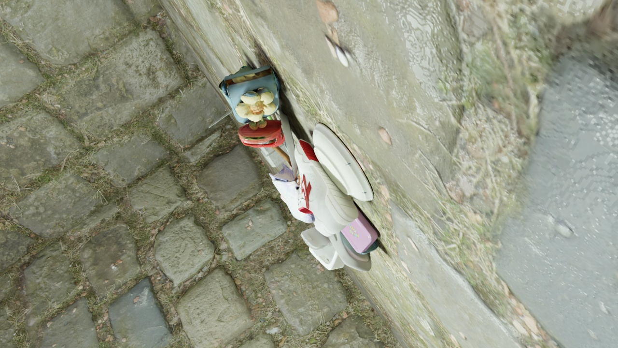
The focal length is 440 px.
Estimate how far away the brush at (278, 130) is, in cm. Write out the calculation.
Edges: (280, 113), (280, 145)
True size across the line of sight ≈ 9.0 cm
Size in pixels = 145 - 113 = 32 px
Distance from the camera = focal length · true size / size in pixels = 440 · 9.0 / 32 = 123.8 cm
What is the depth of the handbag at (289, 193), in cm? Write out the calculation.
Edges: (282, 164), (311, 223)
True size across the line of sight ≈ 18.9 cm
Size in pixels = √((311 - 282)² + (223 - 164)²) = 66 px
Distance from the camera = focal length · true size / size in pixels = 440 · 18.9 / 66 = 126.0 cm
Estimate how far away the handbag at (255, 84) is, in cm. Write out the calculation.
Edges: (227, 101), (277, 78)
True size across the line of sight ≈ 12.3 cm
Size in pixels = √((277 - 227)² + (101 - 78)²) = 55 px
Distance from the camera = focal length · true size / size in pixels = 440 · 12.3 / 55 = 98.4 cm
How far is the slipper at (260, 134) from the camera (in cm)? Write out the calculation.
Edges: (240, 139), (282, 131)
True size across the line of sight ≈ 10.6 cm
Size in pixels = √((282 - 240)² + (139 - 131)²) = 43 px
Distance from the camera = focal length · true size / size in pixels = 440 · 10.6 / 43 = 108.5 cm
